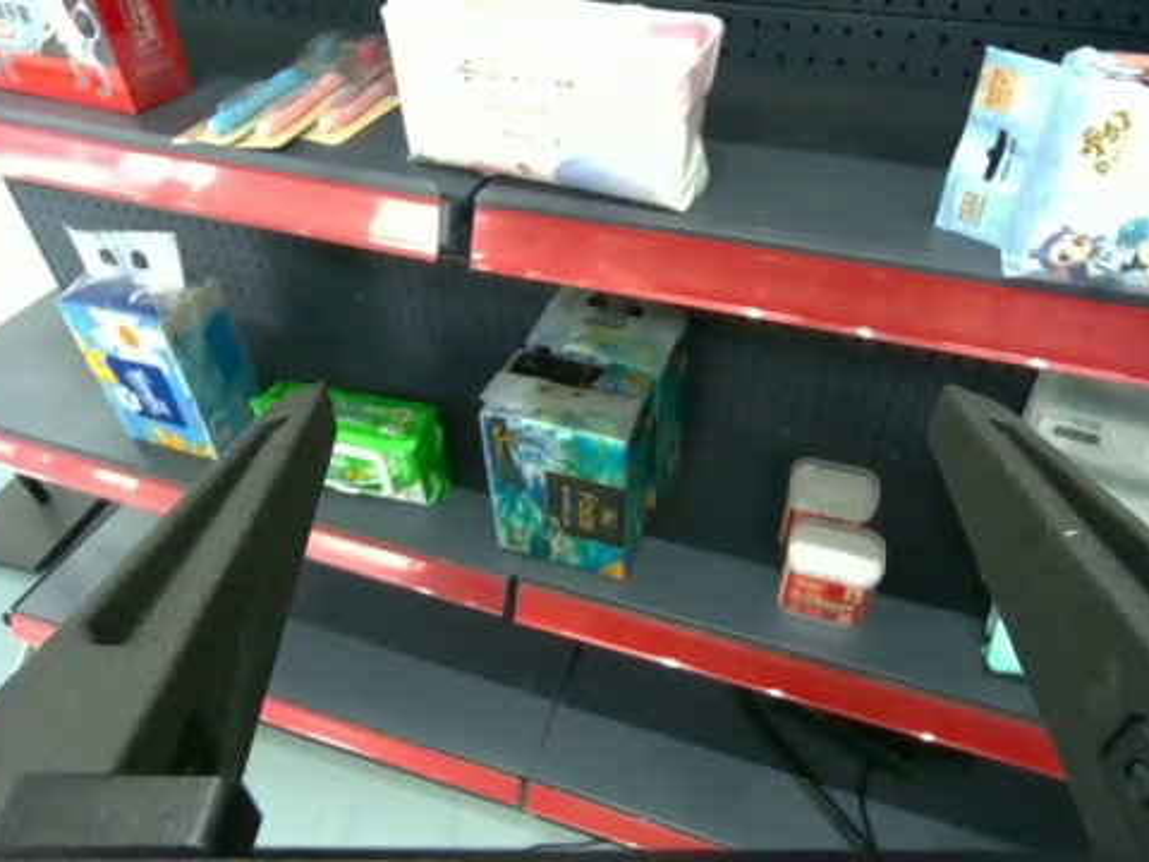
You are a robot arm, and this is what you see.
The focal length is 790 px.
Suppose the green wipes pack near (384, 463) gets flicked horizontally so it crosses the whole picture before leaving. Does it go left or right? Format: JSON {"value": "right"}
If a robot misplaced the green wipes pack near (384, 463) onto the blue pack near (1145, 180)'s location, which direction in the image fixes it, left or right? Format: JSON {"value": "left"}
In a per-half count of items, which half's total, right or left, does the teal carton near (152, 324) not add to? Format: JSON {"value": "right"}
Imagine walking toward the camera from a point far beyond both objects along its line of sight. Which would you reach second, the blue pack near (1145, 180) or the green wipes pack near (384, 463)? Format: JSON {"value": "the blue pack"}
